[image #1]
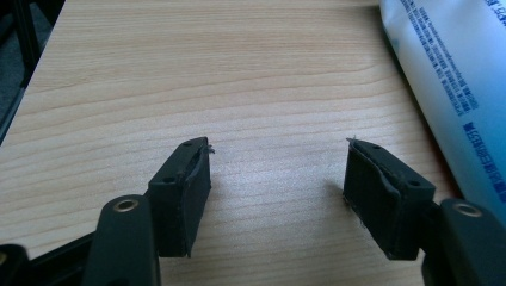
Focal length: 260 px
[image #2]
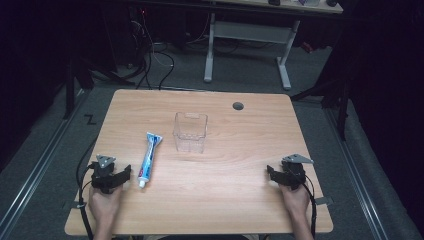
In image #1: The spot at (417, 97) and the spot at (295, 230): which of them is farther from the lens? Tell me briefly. The spot at (417, 97), by depth.
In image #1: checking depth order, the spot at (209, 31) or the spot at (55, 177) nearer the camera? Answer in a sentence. The spot at (55, 177) sits closer.
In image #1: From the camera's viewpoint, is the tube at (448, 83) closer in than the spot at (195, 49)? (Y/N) Y.
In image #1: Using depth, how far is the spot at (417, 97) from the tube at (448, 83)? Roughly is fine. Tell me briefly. Roughly 2 cm.
